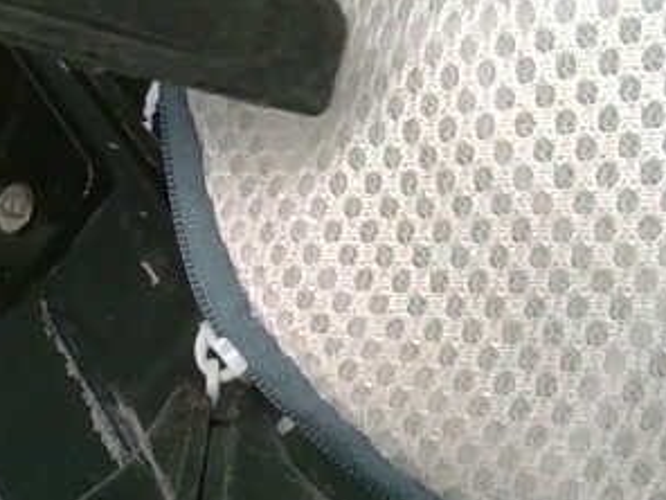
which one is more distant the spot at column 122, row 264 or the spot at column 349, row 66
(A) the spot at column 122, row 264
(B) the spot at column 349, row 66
A

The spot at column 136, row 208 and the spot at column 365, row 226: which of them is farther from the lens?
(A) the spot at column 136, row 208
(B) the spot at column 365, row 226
A

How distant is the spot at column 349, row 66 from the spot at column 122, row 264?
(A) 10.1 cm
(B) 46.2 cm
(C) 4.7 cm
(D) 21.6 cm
D

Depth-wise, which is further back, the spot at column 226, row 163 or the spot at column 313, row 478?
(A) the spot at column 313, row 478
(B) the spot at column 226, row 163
A

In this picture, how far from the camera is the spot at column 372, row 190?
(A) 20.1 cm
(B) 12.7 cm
B

